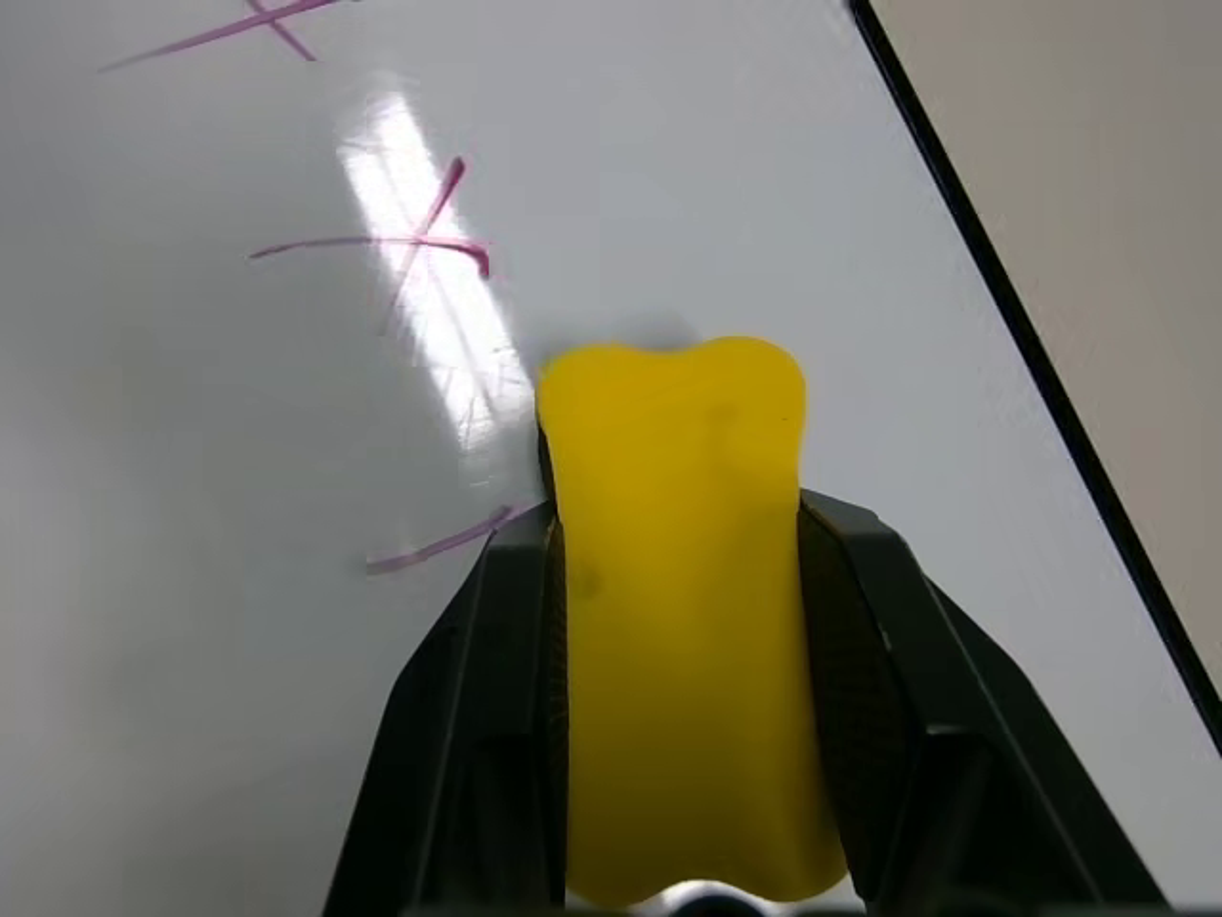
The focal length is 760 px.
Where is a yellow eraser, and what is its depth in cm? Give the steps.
Location: (684, 610)
Edge pixels: (672, 350), (707, 878)
Size in the image = √((707 − 672)² + (878 − 350)²) = 529 px
Real size ≈ 6.0 cm
Distance = focal length × real size / size in the image = 760 × 6.0 / 529 = 8.6 cm
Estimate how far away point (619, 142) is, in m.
0.131
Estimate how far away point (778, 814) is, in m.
0.079
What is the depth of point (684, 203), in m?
0.131
